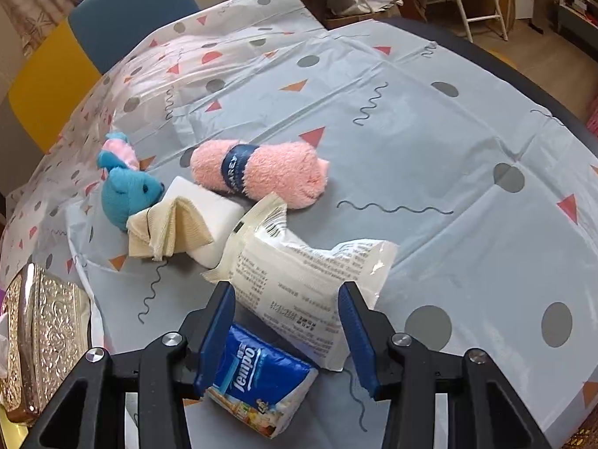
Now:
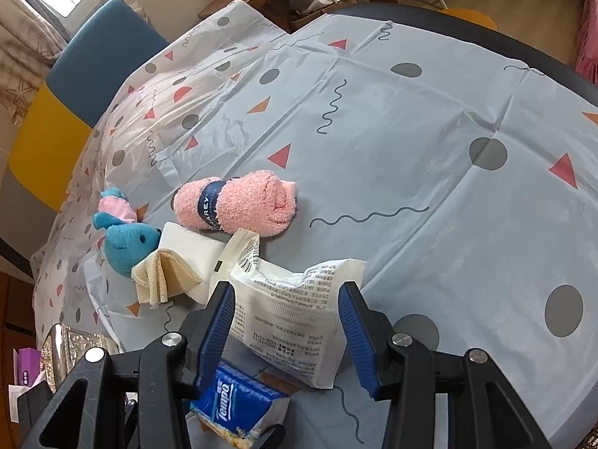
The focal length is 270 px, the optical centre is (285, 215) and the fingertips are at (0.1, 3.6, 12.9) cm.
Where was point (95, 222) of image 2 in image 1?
[99, 161]
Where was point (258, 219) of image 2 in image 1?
[291, 188]
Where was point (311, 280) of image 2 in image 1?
[348, 253]
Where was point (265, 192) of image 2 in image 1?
[304, 162]
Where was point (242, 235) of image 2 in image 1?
[271, 200]
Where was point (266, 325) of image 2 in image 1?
[290, 294]
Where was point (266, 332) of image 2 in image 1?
[288, 301]
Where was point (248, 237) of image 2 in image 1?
[275, 204]
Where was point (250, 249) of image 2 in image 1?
[277, 216]
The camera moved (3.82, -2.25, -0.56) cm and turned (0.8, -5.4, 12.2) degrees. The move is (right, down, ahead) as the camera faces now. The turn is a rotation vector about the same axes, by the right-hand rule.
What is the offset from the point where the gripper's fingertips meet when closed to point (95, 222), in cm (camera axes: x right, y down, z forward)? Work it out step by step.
Match in image 1: (99, 161)
Lens distortion: too large to triangulate
Depth ≈ 25.1 cm
Right of the camera ≈ -21.7 cm
Down from the camera ≈ 0.8 cm
Offset = (right, down, depth) - fingertips = (-21.7, 0.8, 25.1) - (0.1, 3.6, 12.9) = (-21.8, -2.8, 12.2) cm
Would the fingertips close on that exact spot? no
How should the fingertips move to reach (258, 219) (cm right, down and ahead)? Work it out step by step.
Match in image 1: (291, 188)
Lens distortion: small
With the camera's turn undone = (291, 188) rotated by (-0.8, 5.4, -12.2) degrees = (311, 188)
Parallax in x = 311 - 258 = 53 px
Pixels from centre = 311 - 285 = 26 px
Depth = (focal length * move right - pixels from centre * move ahead) / parallax = (270 * 3.82 - 26 * (-0.56)) / 53 = (1031.4 - (-14.56)) / 53 = 1045.96 / 53 = 19.7 cm
Right of the camera = (x - centre x) * depth / focal length = (258 - 285) * 19.7 / 270 = -2.0 cm
Down from the camera = (y - centre y) * depth / focal length = (219 - 215) * 19.7 / 270 = 0.3 cm
Offset = (right, down, depth) - fingertips = (-2.0, 0.3, 19.7) - (0.1, 3.6, 12.9) = (-2.1, -3.3, 6.8) cm
Would the fingertips close on that exact spot? no
